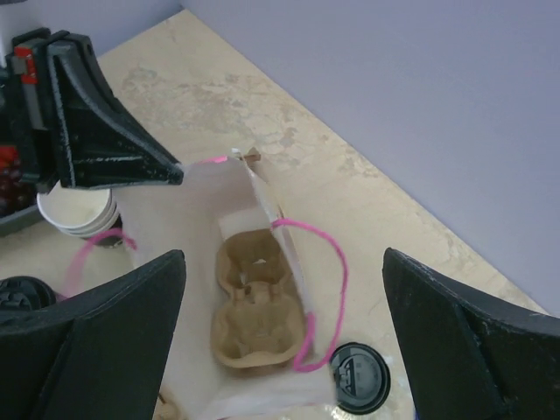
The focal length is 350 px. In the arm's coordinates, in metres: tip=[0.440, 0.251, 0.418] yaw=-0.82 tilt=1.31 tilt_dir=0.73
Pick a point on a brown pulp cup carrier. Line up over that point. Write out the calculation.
Brown pulp cup carrier: at (259, 328)
Going straight down, the gripper lands at: (262, 340)
Gap right in the picture ≈ -0.006 m
Gap up in the picture ≈ 0.005 m
Picture right, in the arm's axes = (cos(yaw), sin(yaw)) = (cos(-0.82), sin(-0.82)) = (0.682, -0.731)
Picture up, in the arm's axes = (-sin(yaw), cos(yaw)) = (0.731, 0.682)
Move = gap right × picture right + gap up × picture up = -0.006 × (0.682, -0.731) + 0.005 × (0.731, 0.682) = (0.000, 0.008) m
Target = tip + move = (0.440, 0.251) + (0.000, 0.008) = (0.440, 0.259) m
Length of the move = √(0.000² + 0.008²) = 0.008 m
Already lined up (within 0.02 m)? 0.008 < 0.02, so yes
